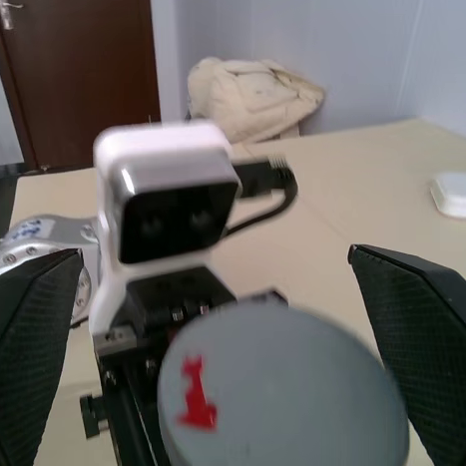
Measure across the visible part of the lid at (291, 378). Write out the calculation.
Physical size ~ 4.5 cm
Edge pixels: (159, 378), (391, 378)
Size in the image = 391 - 159 = 232 px
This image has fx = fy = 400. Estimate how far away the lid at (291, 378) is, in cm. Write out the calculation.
Distance = focal length * physical size / size in the image = 400 * 4.5 / 232 = 7.8 cm
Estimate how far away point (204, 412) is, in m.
0.068
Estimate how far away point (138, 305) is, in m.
0.138
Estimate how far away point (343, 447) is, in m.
0.064
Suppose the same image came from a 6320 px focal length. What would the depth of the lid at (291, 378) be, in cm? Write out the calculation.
Distance = focal length * physical size / size in the image = 6320 * 4.5 / 232 = 122.6 cm
